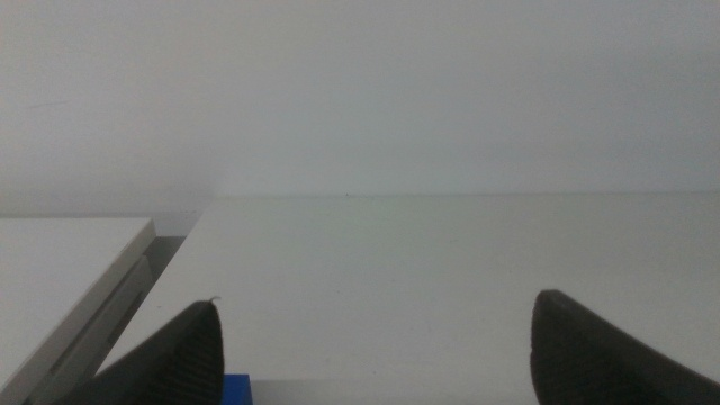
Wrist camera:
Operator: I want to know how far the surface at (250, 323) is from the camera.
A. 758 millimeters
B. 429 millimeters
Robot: B. 429 millimeters
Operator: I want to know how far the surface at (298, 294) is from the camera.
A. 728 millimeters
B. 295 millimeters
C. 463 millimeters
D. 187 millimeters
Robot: C. 463 millimeters
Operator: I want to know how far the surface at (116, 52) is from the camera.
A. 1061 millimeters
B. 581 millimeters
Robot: B. 581 millimeters
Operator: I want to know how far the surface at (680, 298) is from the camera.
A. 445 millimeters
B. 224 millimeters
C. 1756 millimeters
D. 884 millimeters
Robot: A. 445 millimeters
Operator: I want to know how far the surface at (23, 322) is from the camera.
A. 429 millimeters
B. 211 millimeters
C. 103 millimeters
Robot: A. 429 millimeters
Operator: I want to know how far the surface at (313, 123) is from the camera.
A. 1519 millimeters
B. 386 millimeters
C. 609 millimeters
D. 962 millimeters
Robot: C. 609 millimeters
